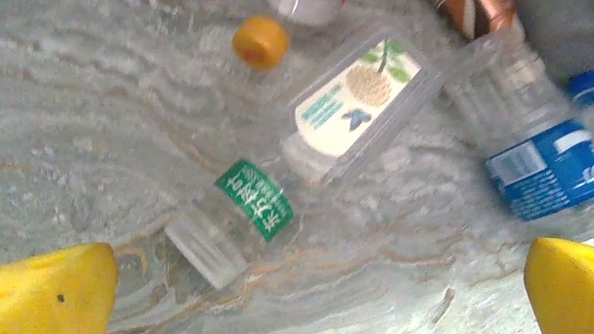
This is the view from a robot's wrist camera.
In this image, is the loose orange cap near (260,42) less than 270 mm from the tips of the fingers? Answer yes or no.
Yes
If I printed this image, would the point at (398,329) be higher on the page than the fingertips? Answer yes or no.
No
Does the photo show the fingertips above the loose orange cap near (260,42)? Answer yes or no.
No
